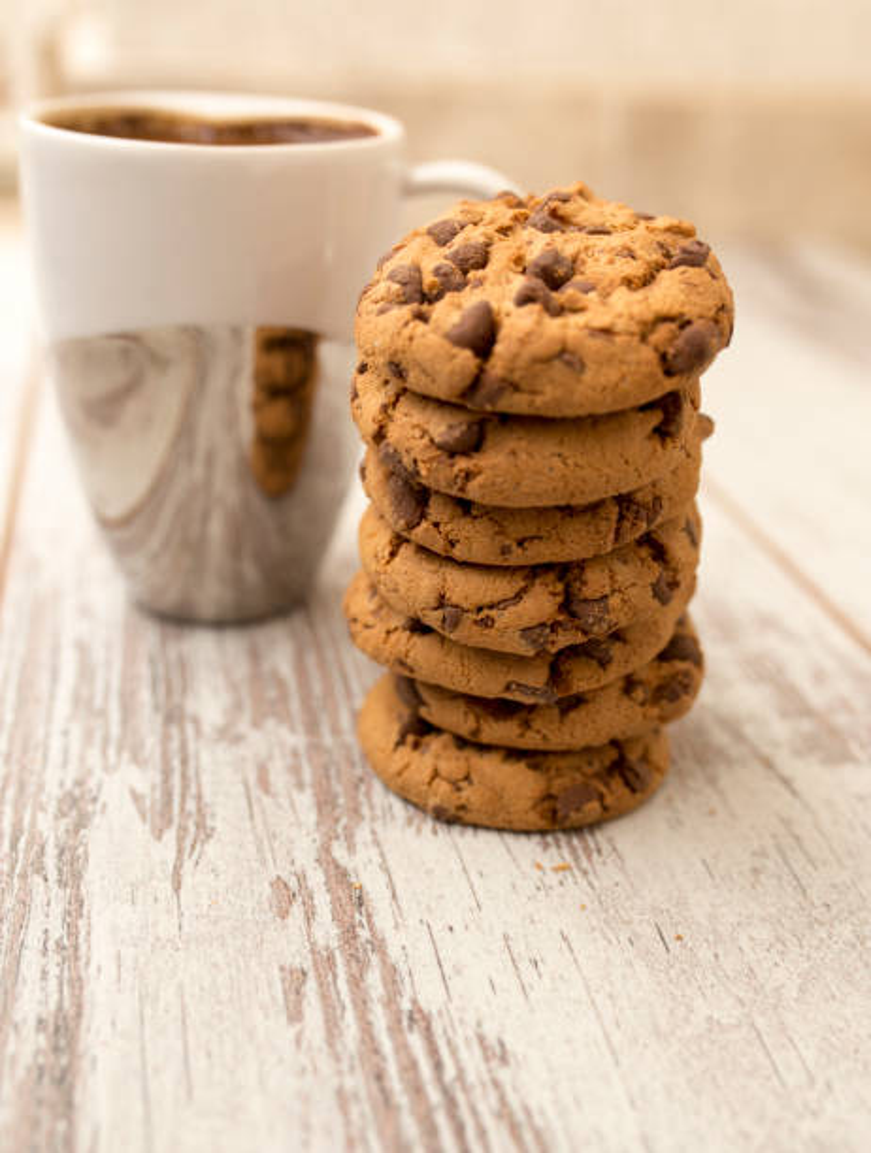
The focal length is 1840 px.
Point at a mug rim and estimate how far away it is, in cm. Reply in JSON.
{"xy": [200, 108], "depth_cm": 43.2}
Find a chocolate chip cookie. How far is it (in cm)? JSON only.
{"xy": [545, 306], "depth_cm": 31.7}
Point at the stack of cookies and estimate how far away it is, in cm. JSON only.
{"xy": [532, 502], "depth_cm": 32.4}
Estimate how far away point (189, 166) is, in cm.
36.7
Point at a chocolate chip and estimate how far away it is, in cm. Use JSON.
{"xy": [402, 490], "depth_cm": 33.7}
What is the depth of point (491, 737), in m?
0.35
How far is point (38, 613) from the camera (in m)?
0.42
